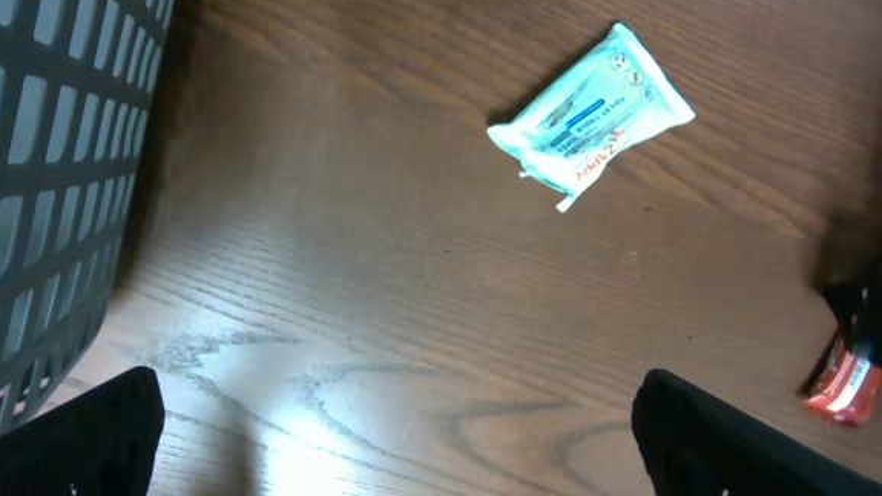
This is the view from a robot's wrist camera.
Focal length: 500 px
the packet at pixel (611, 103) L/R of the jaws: right
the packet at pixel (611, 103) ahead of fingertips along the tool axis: 10.7 inches
